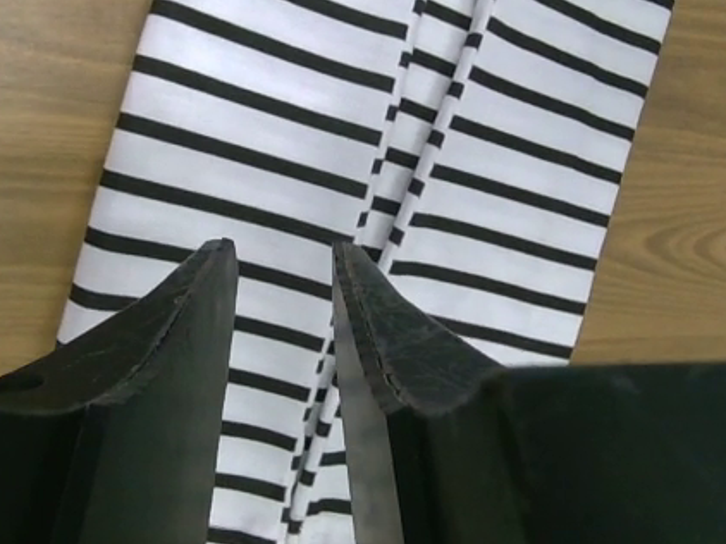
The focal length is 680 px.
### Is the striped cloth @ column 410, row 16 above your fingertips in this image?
Yes.

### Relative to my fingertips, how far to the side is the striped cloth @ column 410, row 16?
Right by 4.3 cm.

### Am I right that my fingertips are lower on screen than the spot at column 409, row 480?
No.

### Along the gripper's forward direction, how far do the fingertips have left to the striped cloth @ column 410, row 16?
Around 11.7 cm.

